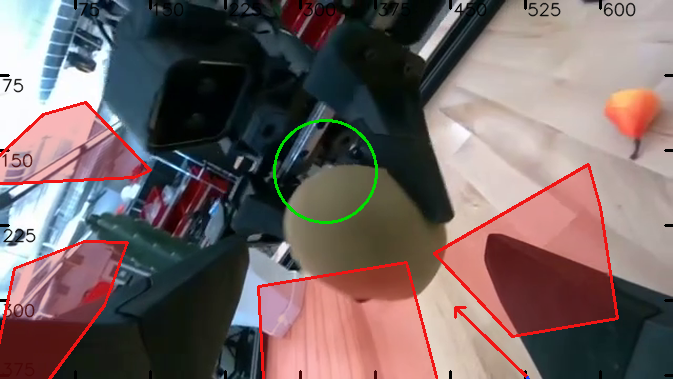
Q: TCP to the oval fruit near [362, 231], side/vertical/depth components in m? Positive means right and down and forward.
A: -0.002, -0.002, +0.009
